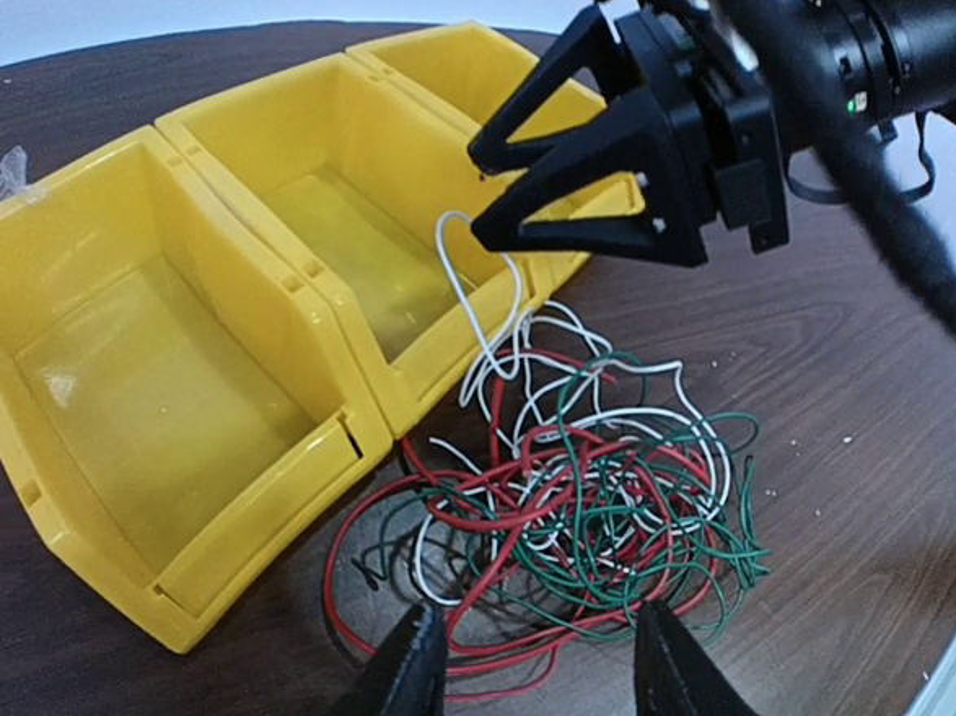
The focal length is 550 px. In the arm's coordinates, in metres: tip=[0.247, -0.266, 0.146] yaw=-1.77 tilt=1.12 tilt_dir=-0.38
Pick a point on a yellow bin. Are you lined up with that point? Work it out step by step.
Yellow bin: at (189, 414)
Where the gripper would land if lowered vertically: (426, 663)
Gap right in the image ~ -0.119 m
Gap up in the image ~ 0.086 m
Image right, in the arm's axes = (cos(yaw), sin(yaw)) = (cos(-1.77), sin(-1.77)) = (-0.198, -0.980)
Image up, in the arm's axes = (-sin(yaw), cos(yaw)) = (0.980, -0.198)
Move = gap right * image right + gap up * image up = -0.119 * (-0.198, -0.980) + 0.086 * (0.980, -0.198) = (0.108, 0.100) m
New position = tip + move = (0.247, -0.266) + (0.108, 0.100) = (0.355, -0.166) m
Distance to move = sqrt(0.108**2 + 0.100**2) = 0.147 m
Lined up (within 0.02 m)? 0.147 >= 0.02, so no
